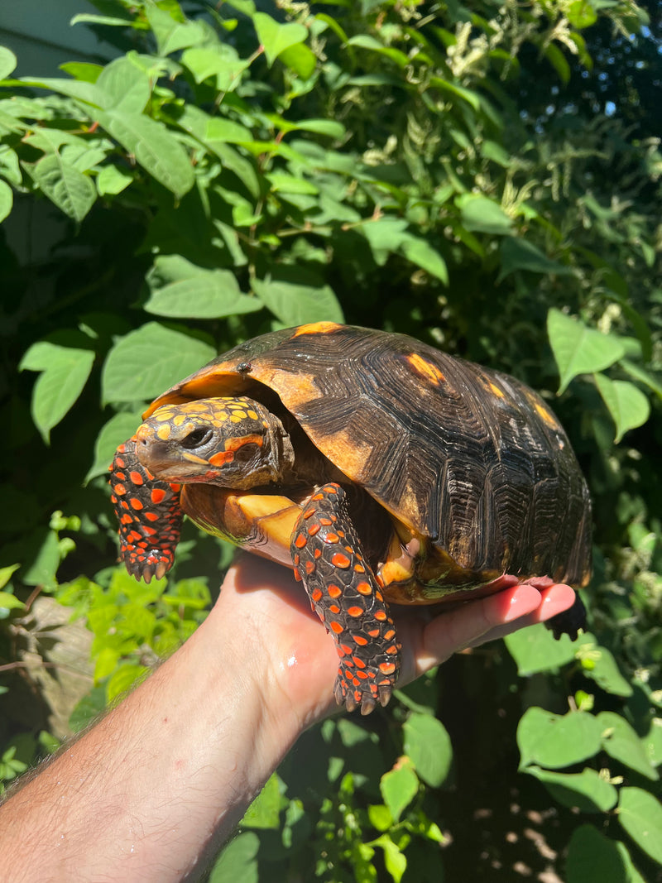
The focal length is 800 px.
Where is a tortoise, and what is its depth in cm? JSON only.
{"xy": [361, 482], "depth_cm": 37.8}
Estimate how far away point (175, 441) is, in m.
0.364
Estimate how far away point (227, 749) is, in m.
0.389
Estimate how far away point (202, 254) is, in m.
0.514
